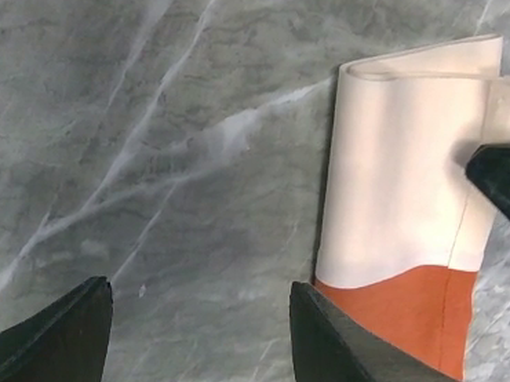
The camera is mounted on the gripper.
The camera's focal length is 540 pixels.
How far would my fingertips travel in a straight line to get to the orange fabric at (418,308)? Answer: About 10.9 centimeters straight-line.
